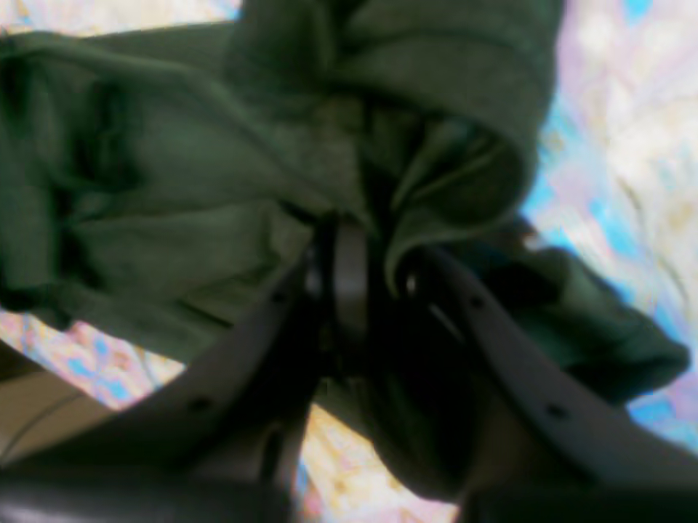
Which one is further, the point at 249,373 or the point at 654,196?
the point at 654,196

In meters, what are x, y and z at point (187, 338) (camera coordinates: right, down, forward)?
(-0.077, 0.037, 0.197)

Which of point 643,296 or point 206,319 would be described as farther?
point 206,319

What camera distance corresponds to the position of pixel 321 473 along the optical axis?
208mm

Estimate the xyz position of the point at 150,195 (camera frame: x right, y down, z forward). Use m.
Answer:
(-0.088, -0.030, 0.184)

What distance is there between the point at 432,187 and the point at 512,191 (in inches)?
0.95

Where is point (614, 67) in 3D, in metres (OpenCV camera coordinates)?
(0.076, -0.056, 0.109)

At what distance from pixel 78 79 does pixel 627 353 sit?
0.236m

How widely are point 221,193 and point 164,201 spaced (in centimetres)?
3.2

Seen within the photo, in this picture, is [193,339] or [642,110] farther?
[193,339]

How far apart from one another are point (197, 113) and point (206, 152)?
0.015 metres

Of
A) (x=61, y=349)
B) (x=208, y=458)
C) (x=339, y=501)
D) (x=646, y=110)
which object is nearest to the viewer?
(x=208, y=458)

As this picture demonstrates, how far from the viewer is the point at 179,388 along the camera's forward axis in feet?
0.204

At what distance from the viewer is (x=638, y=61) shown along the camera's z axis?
0.106 metres

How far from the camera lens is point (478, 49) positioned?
0.108 metres

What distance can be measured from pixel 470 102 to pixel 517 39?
0.86 inches

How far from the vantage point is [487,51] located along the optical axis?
0.354 feet

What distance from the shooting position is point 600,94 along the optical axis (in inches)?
4.42

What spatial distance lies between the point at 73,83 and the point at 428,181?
0.548 feet

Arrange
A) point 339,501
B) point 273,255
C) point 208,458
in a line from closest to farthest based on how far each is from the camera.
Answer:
point 208,458 → point 273,255 → point 339,501

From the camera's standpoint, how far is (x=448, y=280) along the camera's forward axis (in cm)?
9.1

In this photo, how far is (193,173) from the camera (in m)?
0.171

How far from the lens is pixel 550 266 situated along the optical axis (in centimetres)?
12.0
